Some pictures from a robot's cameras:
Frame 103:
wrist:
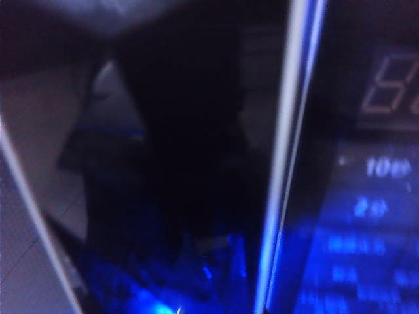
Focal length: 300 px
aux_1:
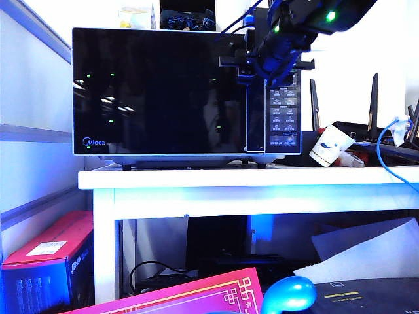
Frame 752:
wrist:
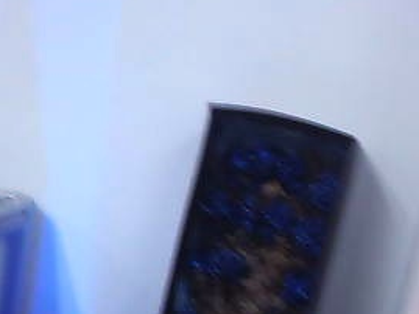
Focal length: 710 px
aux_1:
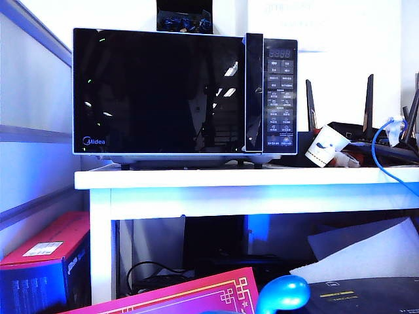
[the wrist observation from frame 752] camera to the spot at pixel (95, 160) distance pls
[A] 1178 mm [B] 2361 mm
A
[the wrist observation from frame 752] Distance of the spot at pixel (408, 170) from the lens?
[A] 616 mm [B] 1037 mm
B
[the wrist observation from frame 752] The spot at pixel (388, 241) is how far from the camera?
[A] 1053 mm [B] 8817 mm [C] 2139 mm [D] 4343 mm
A
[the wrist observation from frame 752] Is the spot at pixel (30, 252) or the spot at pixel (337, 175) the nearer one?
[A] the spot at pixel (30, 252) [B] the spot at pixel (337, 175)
B
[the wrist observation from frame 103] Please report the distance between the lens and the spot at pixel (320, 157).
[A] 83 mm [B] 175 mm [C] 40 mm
A
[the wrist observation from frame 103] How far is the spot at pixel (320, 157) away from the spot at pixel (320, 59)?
26 mm
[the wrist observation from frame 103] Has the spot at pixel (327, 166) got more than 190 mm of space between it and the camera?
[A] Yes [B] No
B
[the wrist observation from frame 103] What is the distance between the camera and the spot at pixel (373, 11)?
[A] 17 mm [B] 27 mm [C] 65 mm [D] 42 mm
C
